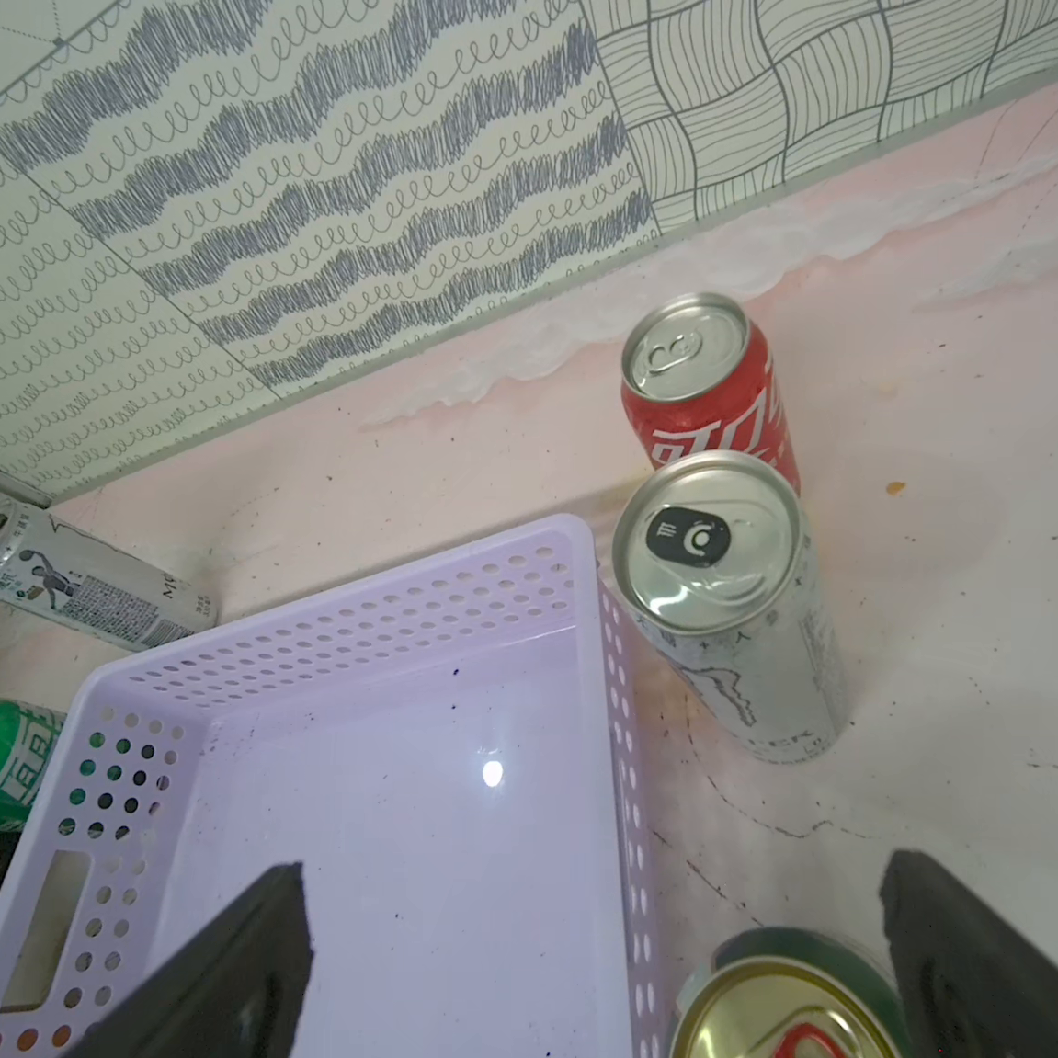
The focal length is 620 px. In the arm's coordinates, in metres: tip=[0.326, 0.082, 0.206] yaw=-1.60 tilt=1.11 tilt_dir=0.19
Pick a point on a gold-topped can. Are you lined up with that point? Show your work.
Gold-topped can: at (792, 1024)
Going straight down, the gripper lands at: (722, 935)
Offset right in the image ≈ 0.016 m
Offset up in the image ≈ -0.018 m
Image right, in the arm's axes = (cos(yaw), sin(yaw)) = (cos(-1.60), sin(-1.60)) = (-0.029, -1.000)
Image up, in the arm's axes = (-sin(yaw), cos(yaw)) = (1.000, -0.029)
Move = offset right × image right + offset up × image up = 0.016 × (-0.029, -1.000) + (-0.018) × (1.000, -0.029) = (-0.018, -0.015) m
Goal = tip + move = (0.326, 0.082) + (-0.018, -0.015) = (0.308, 0.067) m
Length of the move = √((-0.018)² + (-0.015)²) = 0.023 m
Lined up (within 0.02 m)? 0.023 ≥ 0.02, so no
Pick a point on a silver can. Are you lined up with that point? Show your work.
Silver can: at (712, 541)
Going straight down, the gripper lands at: (722, 935)
Offset right in the image ≈ 0.016 m
Offset up in the image ≈ 0.084 m
Image right, in the arm's axes = (cos(yaw), sin(yaw)) = (cos(-1.60), sin(-1.60)) = (-0.029, -1.000)
Image up, in the arm's axes = (-sin(yaw), cos(yaw)) = (1.000, -0.029)
Move = offset right × image right + offset up × image up = 0.016 × (-0.029, -1.000) + 0.084 × (1.000, -0.029) = (0.084, -0.018) m
Goal = tip + move = (0.326, 0.082) + (0.084, -0.018) = (0.410, 0.064) m
Length of the move = √(0.084² + (-0.018)²) = 0.086 m
Lined up (within 0.02 m)? 0.086 ≥ 0.02, so no
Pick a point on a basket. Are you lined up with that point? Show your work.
Basket: at (393, 733)
Going straight down, the gripper lands at: (722, 935)
Offset right in the image ≈ -0.207 m
Offset up in the image ≈ 0.105 m
Image right, in the arm's axes = (cos(yaw), sin(yaw)) = (cos(-1.60), sin(-1.60)) = (-0.029, -1.000)
Image up, in the arm's axes = (-sin(yaw), cos(yaw)) = (1.000, -0.029)
Move = offset right × image right + offset up × image up = -0.207 × (-0.029, -1.000) + 0.105 × (1.000, -0.029) = (0.111, 0.204) m
Goal = tip + move = (0.326, 0.082) + (0.111, 0.204) = (0.437, 0.286) m
Length of the move = √(0.111² + 0.204²) = 0.232 m
Lined up (within 0.02 m)? 0.232 ≥ 0.02, so no
